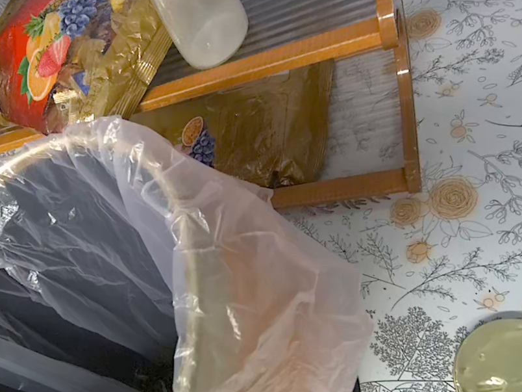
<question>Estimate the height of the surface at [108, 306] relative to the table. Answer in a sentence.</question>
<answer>It's 125 millimetres up.</answer>
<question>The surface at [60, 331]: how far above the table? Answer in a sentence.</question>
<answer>Its height is 150 millimetres.</answer>
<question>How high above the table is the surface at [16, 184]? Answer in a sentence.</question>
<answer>Its height is 253 millimetres.</answer>
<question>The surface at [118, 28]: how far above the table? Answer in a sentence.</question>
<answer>It's 195 millimetres up.</answer>
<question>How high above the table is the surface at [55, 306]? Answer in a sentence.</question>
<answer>Its height is 168 millimetres.</answer>
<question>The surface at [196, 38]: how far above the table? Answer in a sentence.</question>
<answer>Its height is 181 millimetres.</answer>
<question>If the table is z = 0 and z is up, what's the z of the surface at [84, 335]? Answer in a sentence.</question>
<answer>Its height is 128 millimetres.</answer>
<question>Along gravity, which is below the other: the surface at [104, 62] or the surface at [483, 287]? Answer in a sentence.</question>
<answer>The surface at [483, 287] is lower.</answer>
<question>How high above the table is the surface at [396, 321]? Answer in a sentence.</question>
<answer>It's 0 millimetres up.</answer>
